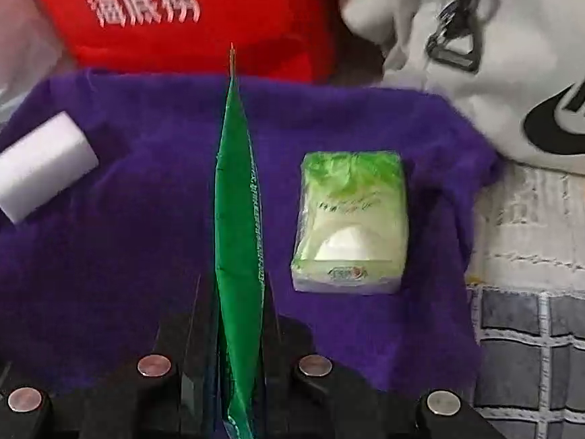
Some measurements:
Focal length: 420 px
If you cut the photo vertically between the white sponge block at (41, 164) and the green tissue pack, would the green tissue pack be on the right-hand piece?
Yes.
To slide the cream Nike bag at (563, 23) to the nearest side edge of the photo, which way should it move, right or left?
Right.
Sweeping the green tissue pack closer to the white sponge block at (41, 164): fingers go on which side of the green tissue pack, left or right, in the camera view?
Right.
